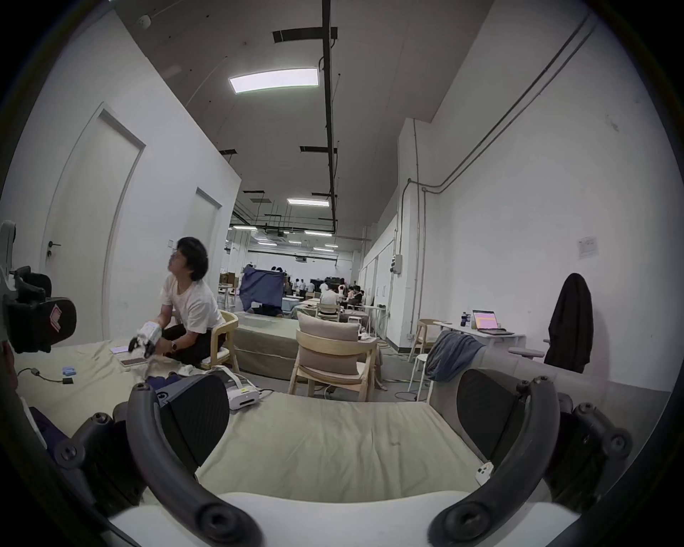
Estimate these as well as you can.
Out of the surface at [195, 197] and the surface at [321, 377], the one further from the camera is the surface at [195, 197].
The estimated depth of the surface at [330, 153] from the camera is 12.0 ft.
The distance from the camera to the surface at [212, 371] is 2.5 ft.
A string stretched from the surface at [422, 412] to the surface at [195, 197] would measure 11.9 ft.
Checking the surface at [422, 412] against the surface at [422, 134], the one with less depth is the surface at [422, 412].
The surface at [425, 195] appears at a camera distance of 12.0 ft.
